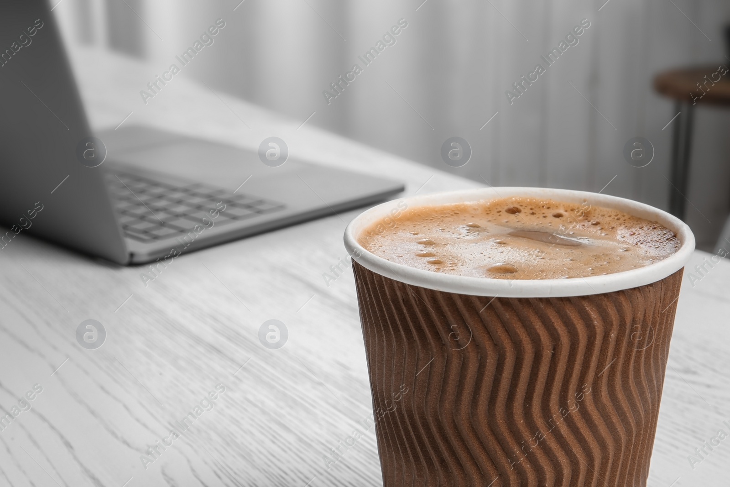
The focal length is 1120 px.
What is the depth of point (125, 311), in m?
0.423
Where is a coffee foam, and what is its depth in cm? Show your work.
Pixel: (520, 240)
Edges: (360, 236), (680, 242)
Apparent size = sqrt((680 - 360)**2 + (242 - 236)**2) = 320 px
True size ~ 8.7 cm
Distance = focal length * true size / apparent size = 1120 * 8.7 / 320 = 30.4 cm
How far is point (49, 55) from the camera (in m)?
0.416
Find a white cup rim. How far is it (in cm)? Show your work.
Pixel: (534, 283)
Edges: (345, 245), (692, 251)
Apparent size = sqrt((692 - 345)**2 + (251 - 245)**2) = 347 px
True size ~ 8.5 cm
Distance = focal length * true size / apparent size = 1120 * 8.5 / 347 = 27.4 cm
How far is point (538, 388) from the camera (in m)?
0.273
